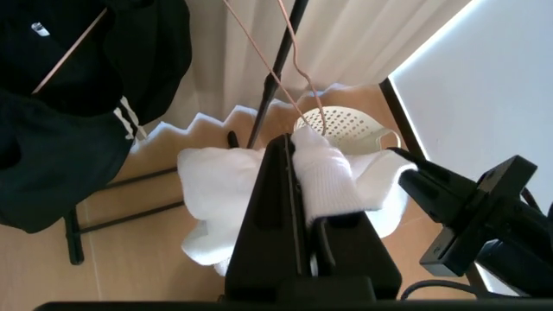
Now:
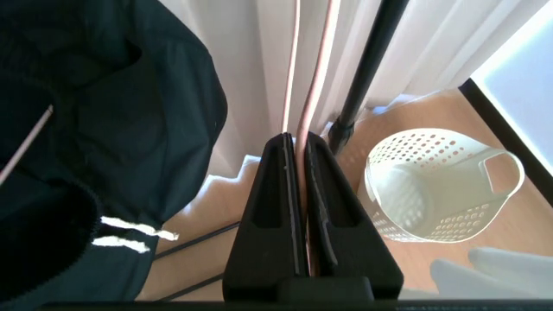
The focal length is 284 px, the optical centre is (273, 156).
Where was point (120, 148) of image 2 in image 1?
[124, 62]
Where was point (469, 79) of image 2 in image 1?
[387, 78]
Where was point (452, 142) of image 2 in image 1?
[361, 121]
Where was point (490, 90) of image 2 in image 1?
[399, 89]
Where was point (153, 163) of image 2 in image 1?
[140, 81]
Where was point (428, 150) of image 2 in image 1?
[344, 126]
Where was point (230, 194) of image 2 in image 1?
[179, 143]
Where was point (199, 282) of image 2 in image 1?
[141, 213]
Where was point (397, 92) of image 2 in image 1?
[333, 80]
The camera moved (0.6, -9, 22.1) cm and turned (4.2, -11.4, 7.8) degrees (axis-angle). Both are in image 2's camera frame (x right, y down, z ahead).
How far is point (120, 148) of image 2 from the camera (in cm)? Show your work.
Match in image 1: (124, 62)
Lens distortion: small
With the camera's turn undone = (124, 62) rotated by (-4.2, 11.4, -7.8) degrees = (183, 106)
Shift in x = 183 - 120 = 63 px
Pixels from centre = 183 - 273 = -90 px
Depth = (focal length * move right - pixels from centre * move ahead) / shift = (284 * 0.6 - (-90) * 22.1) / 63 = (170.4 - (-1989)) / 63 = 2159.4 / 63 = 34.3 cm
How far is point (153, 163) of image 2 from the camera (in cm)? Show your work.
Match in image 1: (140, 81)
Lens distortion: small
With the camera's turn undone = (140, 81) rotated by (-4.2, 11.4, -7.8) degrees = (198, 121)
Shift in x = 198 - 153 = 45 px
Pixels from centre = 198 - 273 = -75 px
Depth = (focal length * move right - pixels from centre * move ahead) / shift = (284 * 0.6 - (-75) * 22.1) / 45 = (170.4 - (-1657.5)) / 45 = 1827.9 / 45 = 40.6 cm
